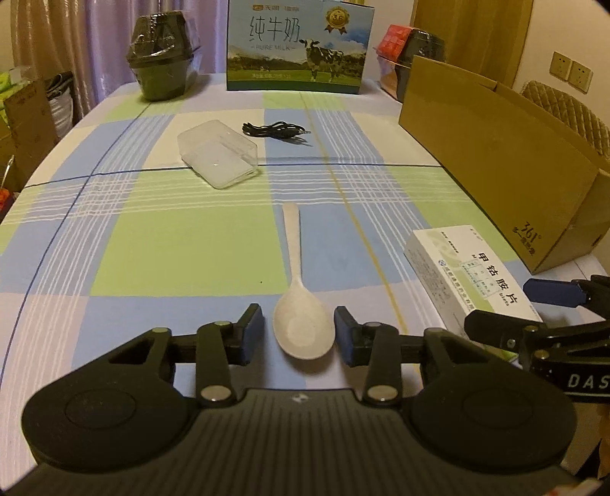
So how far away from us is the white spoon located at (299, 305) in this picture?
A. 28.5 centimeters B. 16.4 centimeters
B. 16.4 centimeters
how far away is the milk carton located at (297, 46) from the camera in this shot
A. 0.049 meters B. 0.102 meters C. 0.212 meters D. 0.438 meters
D. 0.438 meters
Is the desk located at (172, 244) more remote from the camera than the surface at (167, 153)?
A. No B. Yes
A. No
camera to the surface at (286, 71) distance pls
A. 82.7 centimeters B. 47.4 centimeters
B. 47.4 centimeters
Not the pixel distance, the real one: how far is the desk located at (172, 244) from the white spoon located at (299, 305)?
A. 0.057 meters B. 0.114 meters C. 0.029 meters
B. 0.114 meters
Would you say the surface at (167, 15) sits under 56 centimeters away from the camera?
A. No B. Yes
B. Yes
